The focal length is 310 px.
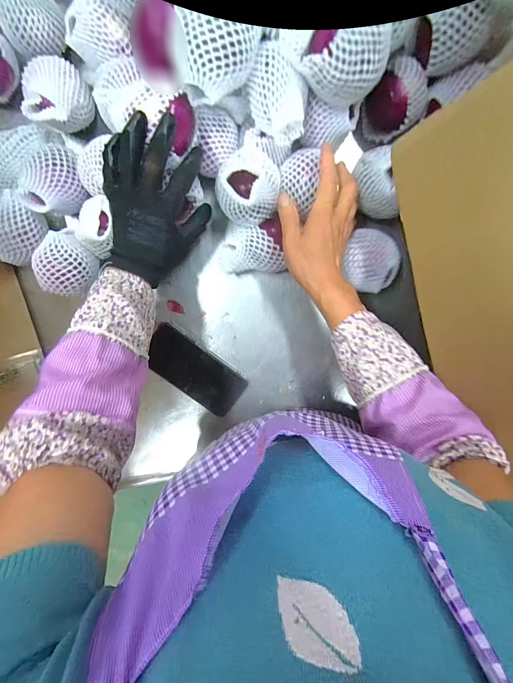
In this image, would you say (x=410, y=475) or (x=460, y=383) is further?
(x=460, y=383)

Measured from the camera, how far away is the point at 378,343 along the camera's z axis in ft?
1.105

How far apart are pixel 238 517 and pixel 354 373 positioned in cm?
19.9

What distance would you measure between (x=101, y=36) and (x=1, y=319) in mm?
378

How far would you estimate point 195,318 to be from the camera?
1.647 ft

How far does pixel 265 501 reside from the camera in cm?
22.3

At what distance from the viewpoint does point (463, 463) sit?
28.8 cm

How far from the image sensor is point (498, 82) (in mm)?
236

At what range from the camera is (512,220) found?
0.257 m

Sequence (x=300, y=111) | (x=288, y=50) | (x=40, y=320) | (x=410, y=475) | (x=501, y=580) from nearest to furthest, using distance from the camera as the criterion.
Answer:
(x=501, y=580), (x=410, y=475), (x=288, y=50), (x=300, y=111), (x=40, y=320)

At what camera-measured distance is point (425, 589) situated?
0.157 metres

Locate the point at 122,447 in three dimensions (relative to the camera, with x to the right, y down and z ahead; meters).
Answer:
(-0.149, 0.118, 0.350)

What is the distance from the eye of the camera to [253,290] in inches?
19.39

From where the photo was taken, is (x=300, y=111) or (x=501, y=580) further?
(x=300, y=111)

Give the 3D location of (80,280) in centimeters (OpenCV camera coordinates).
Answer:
(-24.1, -8.4, 43.1)

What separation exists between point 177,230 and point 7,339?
293 millimetres

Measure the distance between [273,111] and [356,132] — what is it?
16.6cm

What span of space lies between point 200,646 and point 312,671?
0.173 ft

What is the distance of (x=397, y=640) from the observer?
5.45 inches

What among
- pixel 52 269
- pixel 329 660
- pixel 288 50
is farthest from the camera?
pixel 52 269

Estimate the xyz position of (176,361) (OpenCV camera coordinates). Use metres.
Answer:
(-0.130, 0.032, 0.507)

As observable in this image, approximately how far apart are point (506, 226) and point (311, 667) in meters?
0.324

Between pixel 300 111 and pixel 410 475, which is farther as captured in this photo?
pixel 300 111
